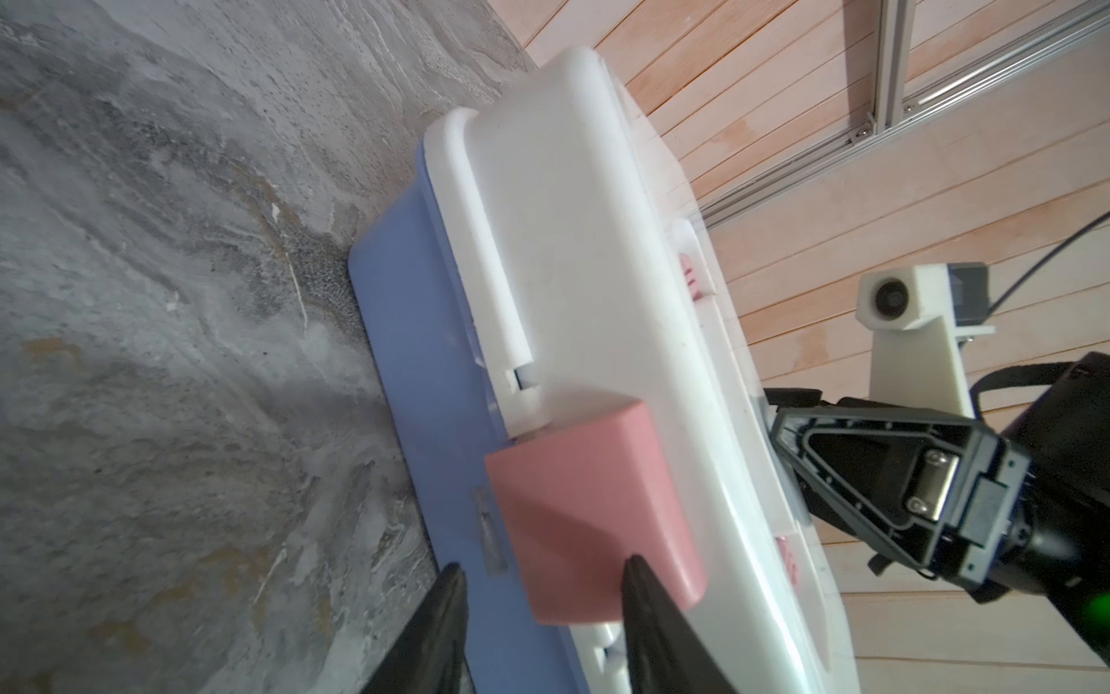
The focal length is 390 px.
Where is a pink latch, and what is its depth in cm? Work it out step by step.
Location: (588, 492)
Edge pixels: (516, 553), (678, 499)
Size in pixels = sqrt((678 - 516)**2 + (553 - 499)**2) = 171 px
True size ~ 4.5 cm
Distance from the camera = focal length * true size / size in pixels = 390 * 4.5 / 171 = 10.3 cm
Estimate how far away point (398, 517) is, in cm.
16.1
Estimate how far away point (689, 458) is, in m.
0.104
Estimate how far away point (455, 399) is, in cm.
14.6
